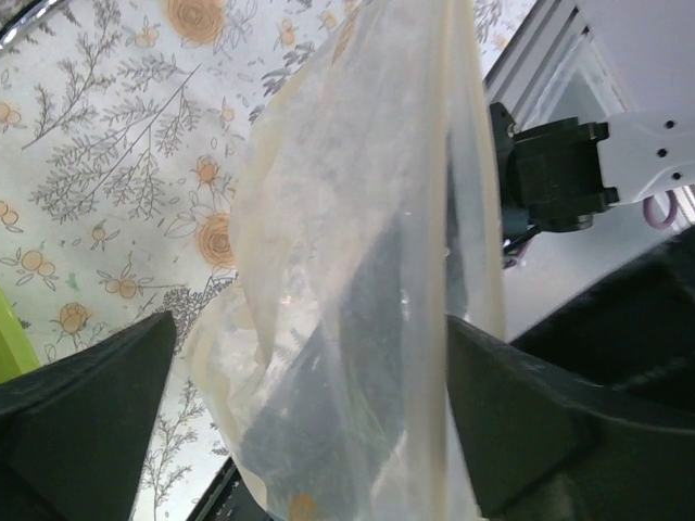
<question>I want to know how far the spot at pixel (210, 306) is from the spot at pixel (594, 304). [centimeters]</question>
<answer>I'd say 27.3 centimeters.</answer>
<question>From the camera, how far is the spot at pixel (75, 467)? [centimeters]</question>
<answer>It's about 8.4 centimeters away.</answer>
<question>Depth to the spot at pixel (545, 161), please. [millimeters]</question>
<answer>It's about 372 millimeters away.</answer>
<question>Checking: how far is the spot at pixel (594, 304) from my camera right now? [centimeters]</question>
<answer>Estimated at 12.1 centimeters.</answer>
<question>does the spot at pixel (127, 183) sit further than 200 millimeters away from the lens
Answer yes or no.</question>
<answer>yes</answer>
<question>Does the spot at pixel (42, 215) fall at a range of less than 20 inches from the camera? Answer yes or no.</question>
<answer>yes</answer>
